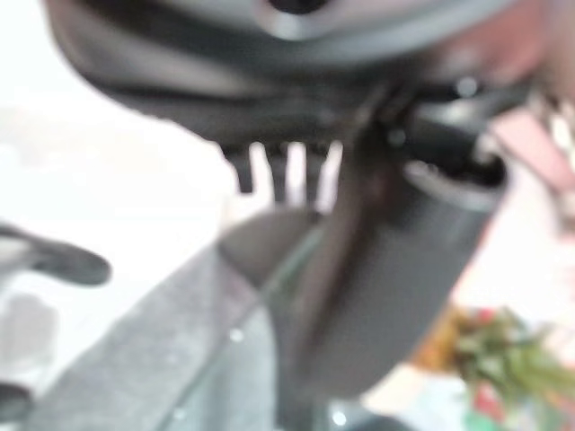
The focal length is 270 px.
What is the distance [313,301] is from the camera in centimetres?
7.7

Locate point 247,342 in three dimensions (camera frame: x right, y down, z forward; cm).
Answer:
(-5.9, 12.9, 30.3)

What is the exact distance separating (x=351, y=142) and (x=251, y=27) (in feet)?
0.10

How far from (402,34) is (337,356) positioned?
3.10 inches

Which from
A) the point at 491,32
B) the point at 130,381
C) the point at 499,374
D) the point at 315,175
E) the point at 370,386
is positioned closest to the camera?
the point at 491,32

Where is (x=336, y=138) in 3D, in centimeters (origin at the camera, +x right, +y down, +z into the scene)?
(0.9, -2.2, 6.8)

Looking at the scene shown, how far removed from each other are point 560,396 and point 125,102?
38.0cm

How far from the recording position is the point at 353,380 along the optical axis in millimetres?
85

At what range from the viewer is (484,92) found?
48 millimetres

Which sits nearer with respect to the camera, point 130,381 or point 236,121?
point 236,121

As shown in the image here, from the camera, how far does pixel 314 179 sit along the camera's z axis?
0.413 ft

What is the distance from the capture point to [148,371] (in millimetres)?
468

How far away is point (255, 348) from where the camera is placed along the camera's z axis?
0.993 ft

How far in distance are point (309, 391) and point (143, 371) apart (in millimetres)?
498

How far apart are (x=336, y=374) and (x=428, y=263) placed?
53 mm

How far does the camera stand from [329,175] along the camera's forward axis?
0.13 m

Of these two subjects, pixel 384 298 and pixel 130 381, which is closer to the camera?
pixel 384 298

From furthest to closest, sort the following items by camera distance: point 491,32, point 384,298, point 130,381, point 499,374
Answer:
point 130,381
point 499,374
point 384,298
point 491,32

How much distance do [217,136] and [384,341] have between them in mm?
69

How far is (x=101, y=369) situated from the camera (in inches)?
18.42

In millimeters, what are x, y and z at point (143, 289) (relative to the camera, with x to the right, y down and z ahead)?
(-303, 122, 524)

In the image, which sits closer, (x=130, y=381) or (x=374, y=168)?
(x=374, y=168)

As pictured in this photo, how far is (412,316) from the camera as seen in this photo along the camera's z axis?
6.2 centimetres
